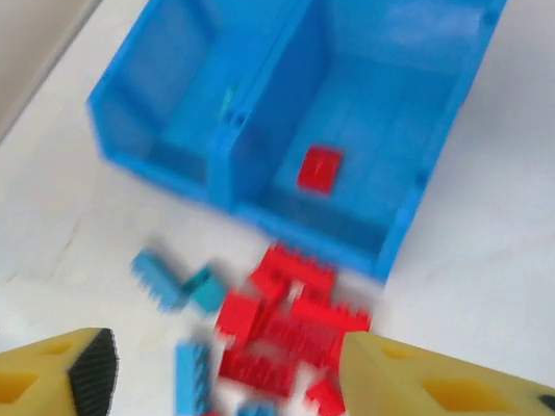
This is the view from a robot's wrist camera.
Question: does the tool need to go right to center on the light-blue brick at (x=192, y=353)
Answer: no

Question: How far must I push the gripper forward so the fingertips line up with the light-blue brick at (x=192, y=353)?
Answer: around 19.4 centimeters

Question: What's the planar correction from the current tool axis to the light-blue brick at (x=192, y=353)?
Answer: left 2.9 centimeters / down 21.0 centimeters

